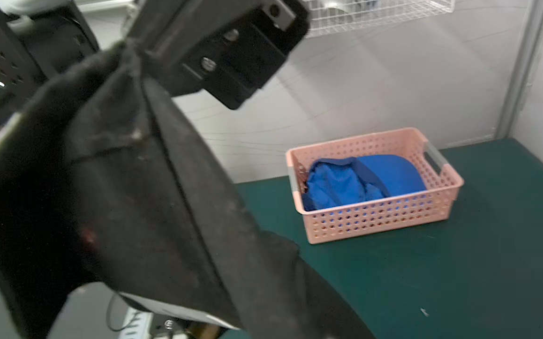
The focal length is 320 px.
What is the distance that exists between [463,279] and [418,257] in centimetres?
7.4

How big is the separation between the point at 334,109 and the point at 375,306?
419mm

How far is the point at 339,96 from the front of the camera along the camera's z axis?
0.72 m

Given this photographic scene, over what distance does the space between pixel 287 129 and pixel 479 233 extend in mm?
445

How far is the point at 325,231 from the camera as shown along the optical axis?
57.8 cm

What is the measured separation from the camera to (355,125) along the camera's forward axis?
0.75 meters

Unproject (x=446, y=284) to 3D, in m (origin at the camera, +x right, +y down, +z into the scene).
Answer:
(0.287, 0.175, 0.490)

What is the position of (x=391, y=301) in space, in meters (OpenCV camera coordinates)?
(0.192, 0.197, 0.481)

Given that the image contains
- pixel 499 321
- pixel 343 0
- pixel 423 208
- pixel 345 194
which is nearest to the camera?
pixel 499 321

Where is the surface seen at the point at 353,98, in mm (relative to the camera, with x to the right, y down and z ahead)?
(188, -148, 721)

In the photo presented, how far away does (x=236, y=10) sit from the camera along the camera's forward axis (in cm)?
13.8

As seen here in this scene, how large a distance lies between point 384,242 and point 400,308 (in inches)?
5.19

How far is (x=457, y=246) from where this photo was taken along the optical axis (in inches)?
21.48

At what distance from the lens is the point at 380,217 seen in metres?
0.58

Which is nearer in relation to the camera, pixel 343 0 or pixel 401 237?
pixel 343 0

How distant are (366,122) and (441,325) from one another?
17.46 inches

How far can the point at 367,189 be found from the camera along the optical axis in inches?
25.53

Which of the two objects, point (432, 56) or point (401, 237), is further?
point (432, 56)

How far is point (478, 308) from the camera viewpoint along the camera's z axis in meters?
0.45

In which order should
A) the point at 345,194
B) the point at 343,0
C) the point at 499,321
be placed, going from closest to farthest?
the point at 499,321
the point at 343,0
the point at 345,194

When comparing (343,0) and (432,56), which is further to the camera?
(432,56)

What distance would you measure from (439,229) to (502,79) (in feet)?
1.22

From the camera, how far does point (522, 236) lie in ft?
1.78
